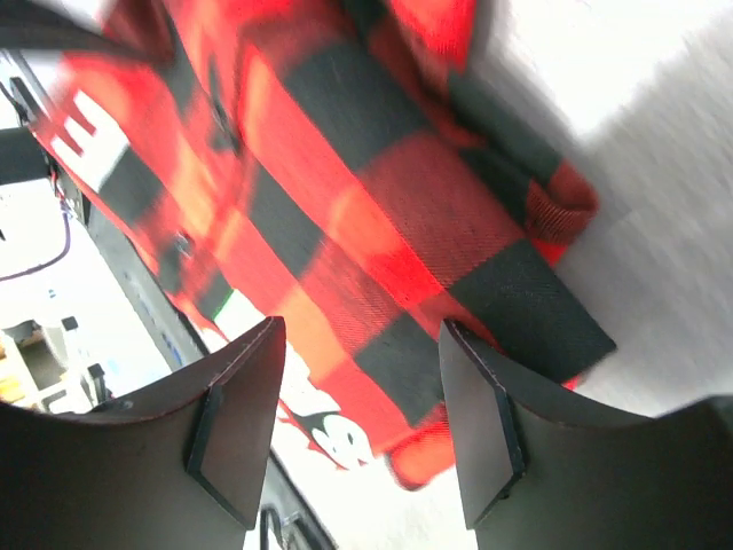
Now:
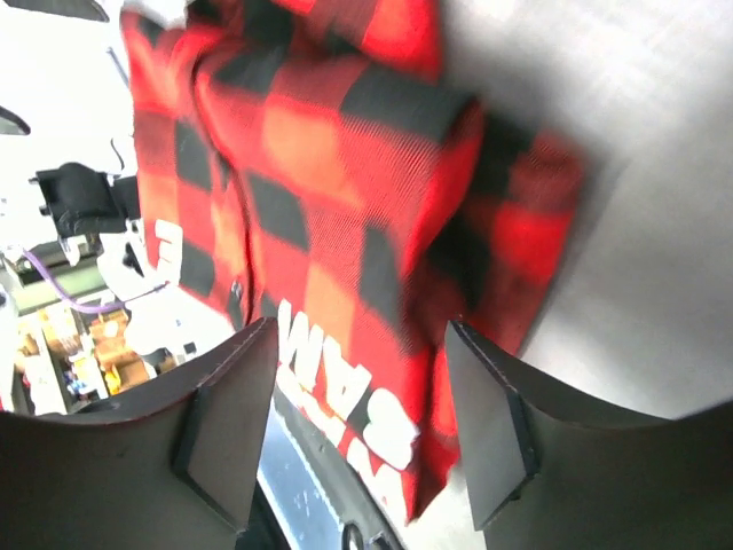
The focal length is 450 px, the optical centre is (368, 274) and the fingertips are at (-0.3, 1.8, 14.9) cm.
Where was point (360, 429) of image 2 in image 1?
[308, 428]
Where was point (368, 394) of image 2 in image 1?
[327, 413]
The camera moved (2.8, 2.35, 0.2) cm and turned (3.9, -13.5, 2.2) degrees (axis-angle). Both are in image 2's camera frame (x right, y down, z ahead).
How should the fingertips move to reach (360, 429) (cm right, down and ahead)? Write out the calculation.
In image 1: (308, 428)
Lens distortion: small
Corrected for the turn = (308, 428) rotated by (-3.9, 13.5, -2.2) degrees = (421, 463)
Shift in x = 421 − 360 = 61 px
Pixels from centre = 421 − 368 = 53 px
Depth = (focal length × move right − pixels from centre × move ahead) ÷ shift = (450 × 2.8 − 53 × 0.2) ÷ 61 = (1260 − 10.6) ÷ 61 = 1249.4 ÷ 61 = 20.5 cm
Right of the camera = (x − centre x) × depth ÷ focal length = (360 − 368) × 20.5 ÷ 450 = -0.4 cm
Down from the camera = (y − centre y) × depth ÷ focal length = (429 − 274) × 20.5 ÷ 450 = 7.1 cm
From the fingertips = (right, down, depth) − fingertips = (-0.4, 7.1, 20.5) − (-0.3, 1.8, 14.9) = (-0.1, 5.3, 5.6) cm
Between the fingers? no
